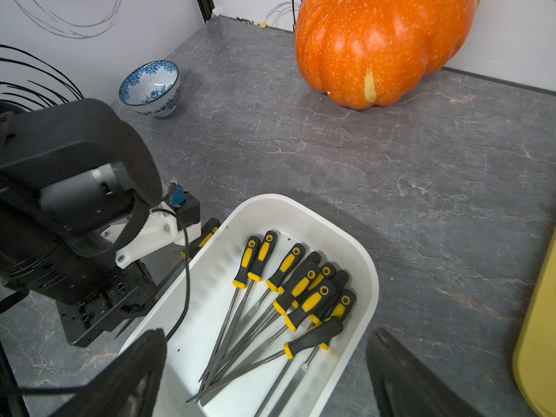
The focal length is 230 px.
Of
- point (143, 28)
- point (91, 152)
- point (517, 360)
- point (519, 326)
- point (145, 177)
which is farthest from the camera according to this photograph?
point (143, 28)

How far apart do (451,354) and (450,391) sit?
222mm

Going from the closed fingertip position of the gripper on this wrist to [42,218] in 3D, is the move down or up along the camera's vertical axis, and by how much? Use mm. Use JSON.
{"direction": "up", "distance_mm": 45}

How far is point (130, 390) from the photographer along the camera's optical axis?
0.071 m

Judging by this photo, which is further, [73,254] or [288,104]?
[288,104]

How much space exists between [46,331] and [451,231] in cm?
52.6

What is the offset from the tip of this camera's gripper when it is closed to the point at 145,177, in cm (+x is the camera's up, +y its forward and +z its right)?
(7.0, 5.6, -8.4)

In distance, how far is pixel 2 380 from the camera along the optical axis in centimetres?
26.9

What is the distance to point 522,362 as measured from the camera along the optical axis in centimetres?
21.5

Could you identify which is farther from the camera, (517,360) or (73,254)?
(517,360)

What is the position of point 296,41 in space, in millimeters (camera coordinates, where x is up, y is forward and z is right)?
(237, 356, 27)

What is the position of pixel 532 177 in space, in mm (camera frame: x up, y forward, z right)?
(35, 301, 310)

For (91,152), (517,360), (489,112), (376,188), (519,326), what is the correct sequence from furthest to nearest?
(489,112) → (376,188) → (519,326) → (517,360) → (91,152)

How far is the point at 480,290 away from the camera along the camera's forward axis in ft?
0.835

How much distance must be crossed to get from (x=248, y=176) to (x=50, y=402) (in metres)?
0.352

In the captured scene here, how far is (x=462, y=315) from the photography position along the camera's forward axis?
0.247 m

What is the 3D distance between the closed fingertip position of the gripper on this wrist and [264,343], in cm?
18.1

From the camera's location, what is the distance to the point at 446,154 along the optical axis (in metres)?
0.332

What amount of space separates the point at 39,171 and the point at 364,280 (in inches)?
9.87

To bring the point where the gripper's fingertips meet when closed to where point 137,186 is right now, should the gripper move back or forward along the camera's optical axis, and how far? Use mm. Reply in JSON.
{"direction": "forward", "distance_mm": 41}

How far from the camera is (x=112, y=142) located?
0.123 metres

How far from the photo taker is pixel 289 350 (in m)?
0.231

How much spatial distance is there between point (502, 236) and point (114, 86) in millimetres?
772

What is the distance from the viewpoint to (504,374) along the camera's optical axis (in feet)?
0.730

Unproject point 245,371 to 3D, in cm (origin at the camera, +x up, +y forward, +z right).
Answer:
(-15.9, 24.2, -3.4)

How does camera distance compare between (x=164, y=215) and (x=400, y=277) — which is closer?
(x=164, y=215)

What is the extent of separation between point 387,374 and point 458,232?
0.264 metres
